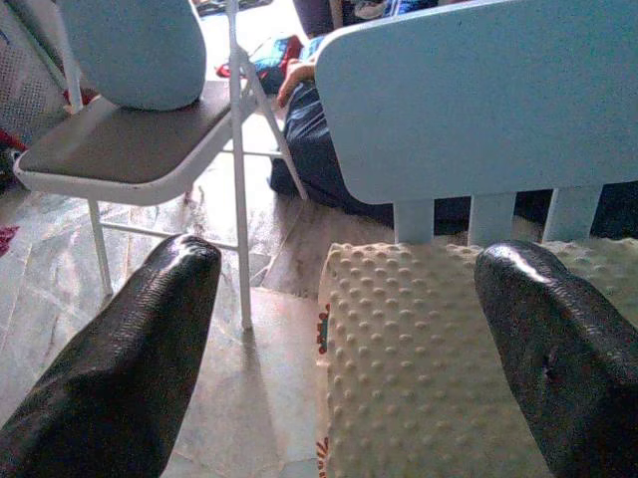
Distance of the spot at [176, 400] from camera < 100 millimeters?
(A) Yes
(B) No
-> A
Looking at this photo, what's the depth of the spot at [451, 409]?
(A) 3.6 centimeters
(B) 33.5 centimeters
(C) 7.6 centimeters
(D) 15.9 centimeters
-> B
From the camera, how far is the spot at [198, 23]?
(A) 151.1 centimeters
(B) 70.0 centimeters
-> B
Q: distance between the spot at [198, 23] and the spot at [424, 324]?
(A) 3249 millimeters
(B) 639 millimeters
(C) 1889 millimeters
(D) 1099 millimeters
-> B
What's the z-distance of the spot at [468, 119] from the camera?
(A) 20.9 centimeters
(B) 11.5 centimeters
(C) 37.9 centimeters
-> C
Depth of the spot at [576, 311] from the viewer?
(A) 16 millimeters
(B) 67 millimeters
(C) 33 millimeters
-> B
